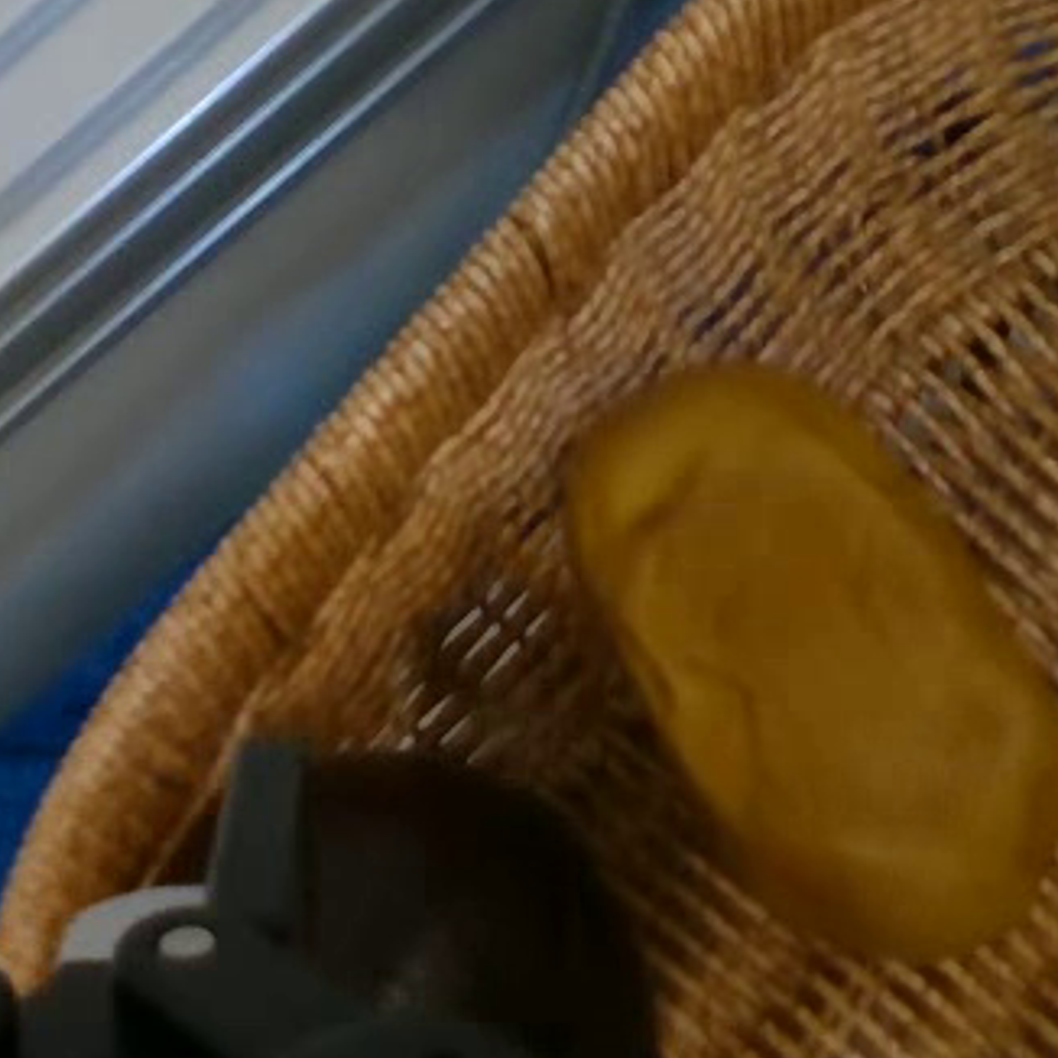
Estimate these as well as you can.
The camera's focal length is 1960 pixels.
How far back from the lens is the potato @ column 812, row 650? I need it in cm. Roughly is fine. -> About 27 cm
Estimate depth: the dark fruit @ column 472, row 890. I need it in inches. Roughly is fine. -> About 10 in
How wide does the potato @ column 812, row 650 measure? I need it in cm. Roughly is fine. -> About 5 cm
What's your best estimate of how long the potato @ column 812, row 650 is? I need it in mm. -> About 90 mm
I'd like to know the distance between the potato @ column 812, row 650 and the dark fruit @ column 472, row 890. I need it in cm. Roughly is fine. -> About 6 cm
